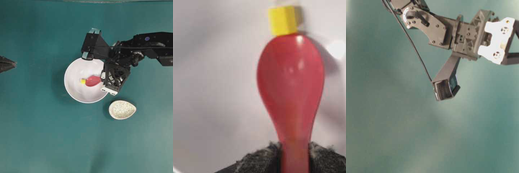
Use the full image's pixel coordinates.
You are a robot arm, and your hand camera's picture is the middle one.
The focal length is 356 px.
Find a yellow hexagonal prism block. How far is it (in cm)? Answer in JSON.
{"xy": [285, 20], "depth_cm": 19.4}
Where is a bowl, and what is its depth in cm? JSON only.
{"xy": [194, 99], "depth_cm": 20.8}
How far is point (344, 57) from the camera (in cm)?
19.9
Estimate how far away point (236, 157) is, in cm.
19.9
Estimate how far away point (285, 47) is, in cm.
19.2
